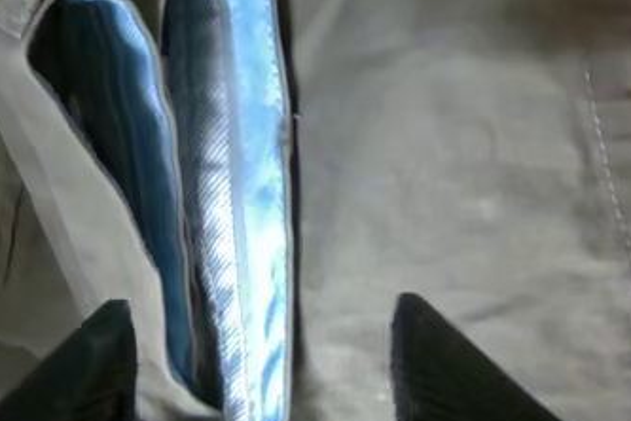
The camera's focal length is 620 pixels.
Relative to the gripper, the fabric seen at (514, 183) is on the right.
The camera's distance to the fabric seen at (514, 183) comes out to 15.7 centimetres.
